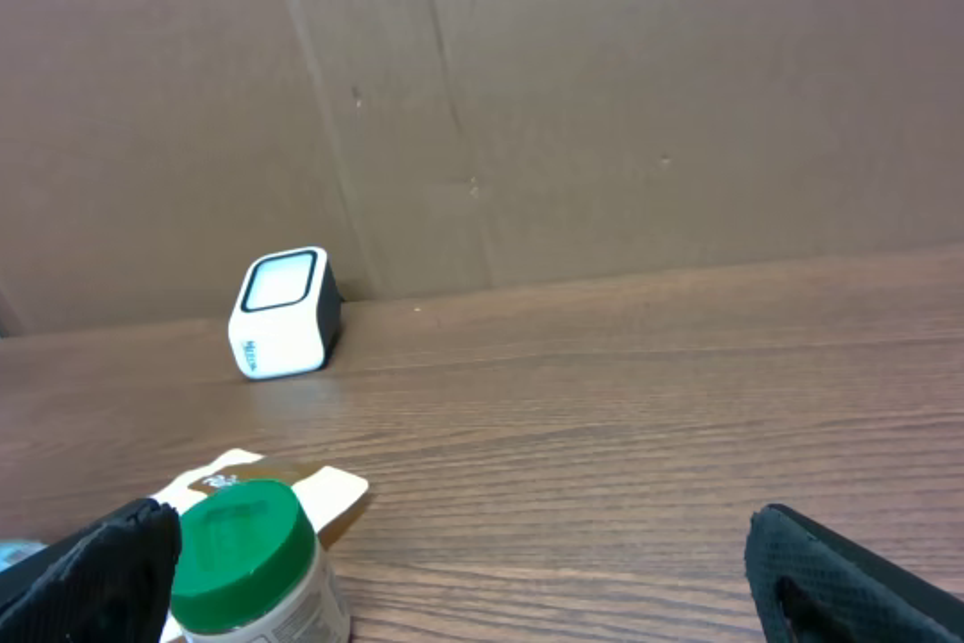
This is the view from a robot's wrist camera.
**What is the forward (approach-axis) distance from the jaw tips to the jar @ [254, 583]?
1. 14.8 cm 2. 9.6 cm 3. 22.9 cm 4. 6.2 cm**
2

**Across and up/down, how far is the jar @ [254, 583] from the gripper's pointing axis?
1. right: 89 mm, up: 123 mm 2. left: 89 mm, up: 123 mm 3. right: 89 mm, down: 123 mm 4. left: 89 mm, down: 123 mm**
4

